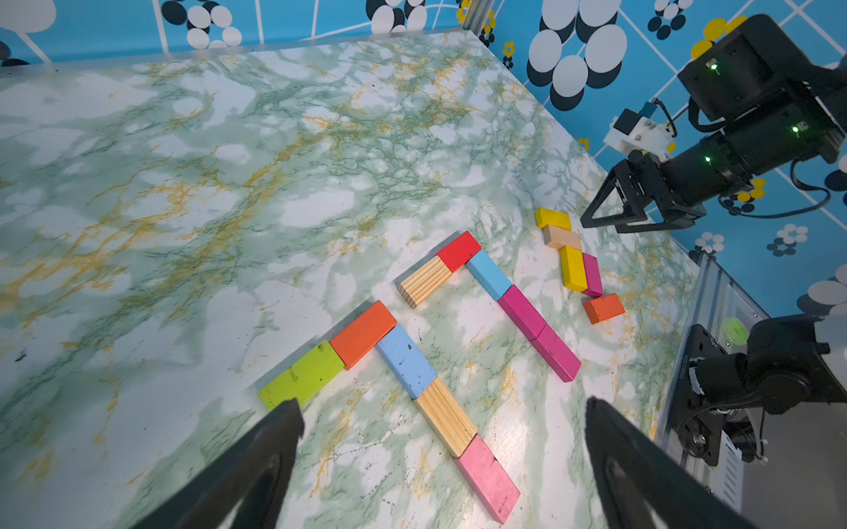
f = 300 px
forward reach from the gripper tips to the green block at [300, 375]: 0.112 meters
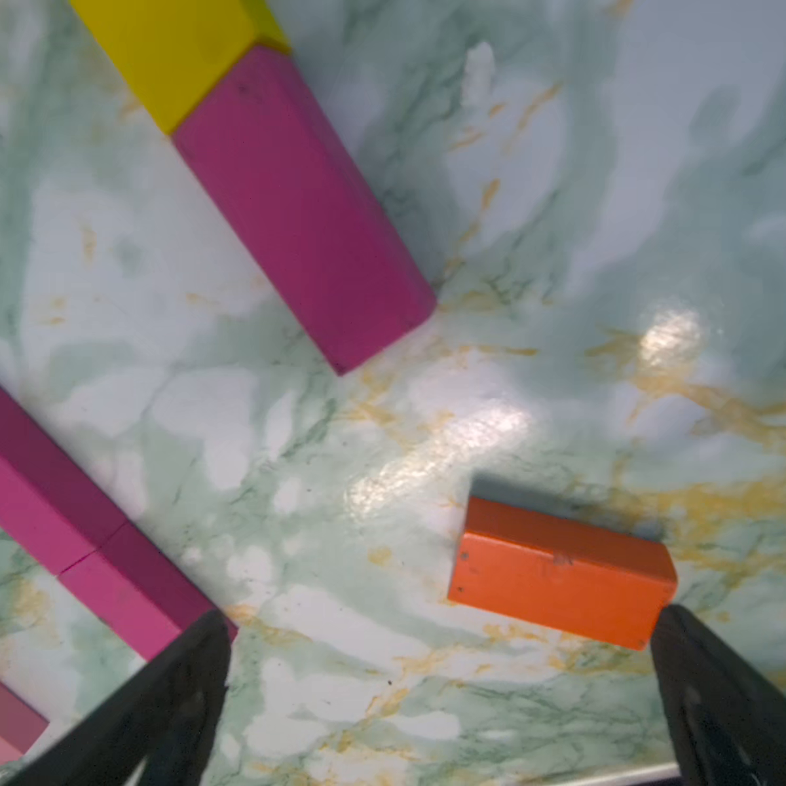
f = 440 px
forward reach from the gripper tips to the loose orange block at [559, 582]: 0.026 meters
